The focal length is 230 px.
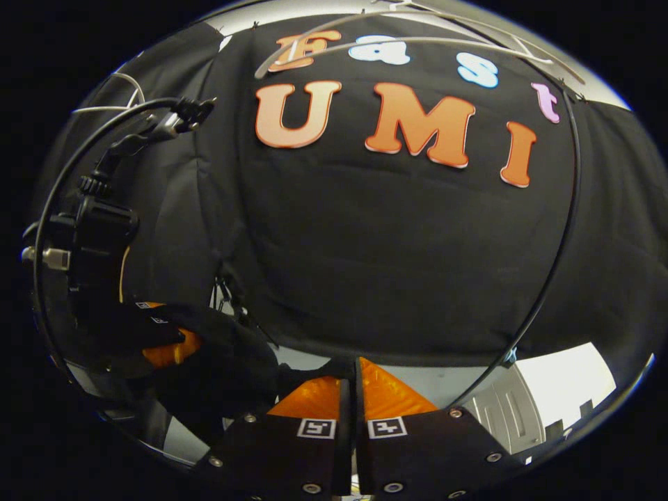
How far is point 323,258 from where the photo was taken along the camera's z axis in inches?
35.36

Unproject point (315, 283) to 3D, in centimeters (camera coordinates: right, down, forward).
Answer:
(-8.1, 16.3, 95.5)

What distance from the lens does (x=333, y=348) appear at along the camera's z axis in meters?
1.115

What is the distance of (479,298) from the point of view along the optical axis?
820 millimetres

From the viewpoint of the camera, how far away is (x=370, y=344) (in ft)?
3.430

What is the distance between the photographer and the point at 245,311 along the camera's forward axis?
3.457 feet

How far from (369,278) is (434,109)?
793mm

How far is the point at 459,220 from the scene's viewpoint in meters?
0.720

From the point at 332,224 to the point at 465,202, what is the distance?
50.8 cm

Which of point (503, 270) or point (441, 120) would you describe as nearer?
point (441, 120)

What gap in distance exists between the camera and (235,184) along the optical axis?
797 mm

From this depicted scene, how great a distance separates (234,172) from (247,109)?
0.302 meters

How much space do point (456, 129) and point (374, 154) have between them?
330mm

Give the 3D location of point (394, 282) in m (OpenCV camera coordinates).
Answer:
(0.244, 0.149, 0.871)

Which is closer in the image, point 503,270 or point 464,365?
point 503,270

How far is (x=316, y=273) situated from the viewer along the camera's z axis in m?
0.933

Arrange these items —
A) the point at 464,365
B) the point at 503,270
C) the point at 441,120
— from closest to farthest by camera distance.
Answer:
the point at 441,120, the point at 503,270, the point at 464,365

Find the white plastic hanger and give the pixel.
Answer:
(415, 41)
